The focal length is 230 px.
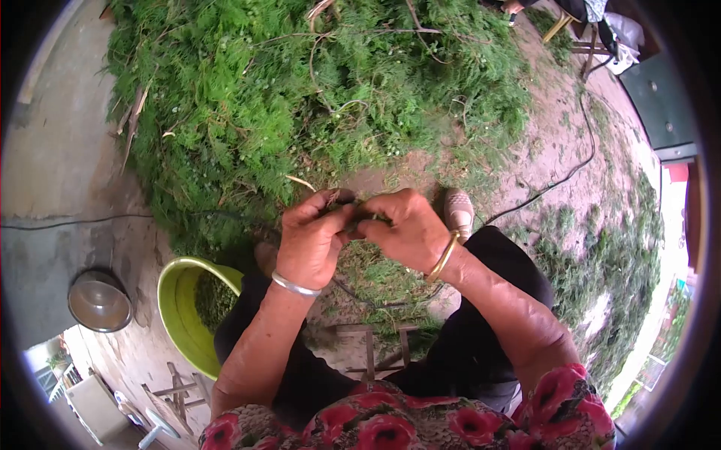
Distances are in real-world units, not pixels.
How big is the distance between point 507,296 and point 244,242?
2.454ft

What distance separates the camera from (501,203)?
64.7 cm

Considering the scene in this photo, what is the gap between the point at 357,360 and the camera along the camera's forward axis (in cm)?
69.9

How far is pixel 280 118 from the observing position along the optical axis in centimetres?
56.7

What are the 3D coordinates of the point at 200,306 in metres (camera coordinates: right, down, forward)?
(-0.585, 0.353, 0.710)

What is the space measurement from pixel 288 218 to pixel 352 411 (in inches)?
9.55

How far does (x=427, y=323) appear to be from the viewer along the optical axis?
64.4 cm

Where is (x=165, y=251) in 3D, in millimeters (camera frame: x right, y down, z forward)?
(-787, 152, 738)

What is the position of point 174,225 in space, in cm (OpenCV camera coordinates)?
(-67.7, 3.8, 69.7)

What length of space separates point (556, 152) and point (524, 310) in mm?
833

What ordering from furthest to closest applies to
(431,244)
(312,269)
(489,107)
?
(489,107) > (312,269) > (431,244)

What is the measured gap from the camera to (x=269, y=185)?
1.891 feet

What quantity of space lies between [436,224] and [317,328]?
64.9 centimetres

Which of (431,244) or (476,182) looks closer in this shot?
(431,244)

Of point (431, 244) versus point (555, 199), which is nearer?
point (431, 244)

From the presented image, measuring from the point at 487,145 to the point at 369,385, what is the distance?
0.75 meters

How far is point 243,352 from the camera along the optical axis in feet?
0.69

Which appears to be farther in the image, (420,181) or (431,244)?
(420,181)

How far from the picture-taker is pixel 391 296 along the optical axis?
0.69 meters

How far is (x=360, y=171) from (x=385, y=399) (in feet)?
1.93

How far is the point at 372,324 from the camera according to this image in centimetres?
68.0

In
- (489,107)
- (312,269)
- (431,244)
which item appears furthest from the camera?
(489,107)

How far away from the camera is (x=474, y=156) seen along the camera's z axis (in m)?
0.65
